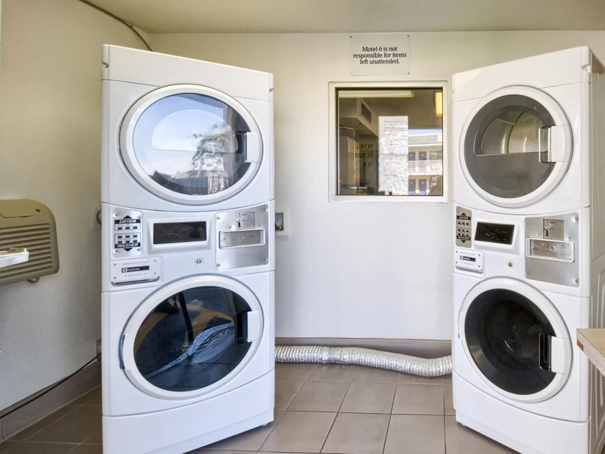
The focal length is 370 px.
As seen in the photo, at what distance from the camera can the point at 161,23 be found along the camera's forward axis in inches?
89.6

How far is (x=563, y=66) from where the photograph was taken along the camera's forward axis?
1301 mm

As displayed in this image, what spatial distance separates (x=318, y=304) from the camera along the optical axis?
245 centimetres

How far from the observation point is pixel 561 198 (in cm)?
132

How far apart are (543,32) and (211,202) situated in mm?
2246

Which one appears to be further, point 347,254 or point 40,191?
point 347,254

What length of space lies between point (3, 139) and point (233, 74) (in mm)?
1052

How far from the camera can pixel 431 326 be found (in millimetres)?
2366

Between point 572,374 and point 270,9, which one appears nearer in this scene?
point 572,374

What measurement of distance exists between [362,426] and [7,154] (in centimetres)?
200

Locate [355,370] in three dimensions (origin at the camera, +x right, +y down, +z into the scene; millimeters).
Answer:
(327, 881, 2255)

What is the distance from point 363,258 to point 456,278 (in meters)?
0.83

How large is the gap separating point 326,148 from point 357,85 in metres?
0.45

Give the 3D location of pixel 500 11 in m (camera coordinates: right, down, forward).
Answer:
(1.08, -1.18, 2.00)

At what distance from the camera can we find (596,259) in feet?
4.47

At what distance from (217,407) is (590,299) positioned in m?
1.49

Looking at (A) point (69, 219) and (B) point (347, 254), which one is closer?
(A) point (69, 219)

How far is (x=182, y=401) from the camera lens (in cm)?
149

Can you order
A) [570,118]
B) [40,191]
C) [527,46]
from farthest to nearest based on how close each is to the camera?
[527,46], [40,191], [570,118]

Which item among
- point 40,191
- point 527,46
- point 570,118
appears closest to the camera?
point 570,118

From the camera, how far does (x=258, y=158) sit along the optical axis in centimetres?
157

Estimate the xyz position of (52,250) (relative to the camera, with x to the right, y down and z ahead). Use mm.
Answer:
(-1161, 108, 1737)

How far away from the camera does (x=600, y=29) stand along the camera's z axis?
2145mm
